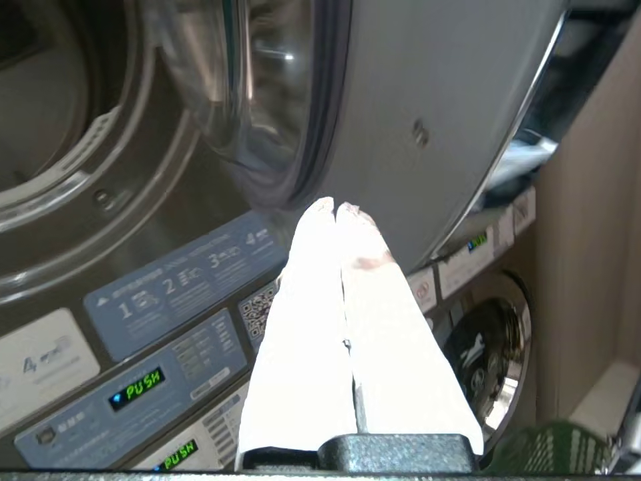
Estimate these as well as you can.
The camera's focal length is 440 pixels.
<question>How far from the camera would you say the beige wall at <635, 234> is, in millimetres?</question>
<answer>1426</answer>
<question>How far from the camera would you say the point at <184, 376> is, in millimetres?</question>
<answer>571</answer>
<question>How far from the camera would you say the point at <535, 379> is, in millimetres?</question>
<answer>1411</answer>
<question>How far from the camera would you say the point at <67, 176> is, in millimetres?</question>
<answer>462</answer>
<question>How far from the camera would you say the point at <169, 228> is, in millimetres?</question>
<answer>523</answer>
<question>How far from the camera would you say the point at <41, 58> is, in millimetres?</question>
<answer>435</answer>
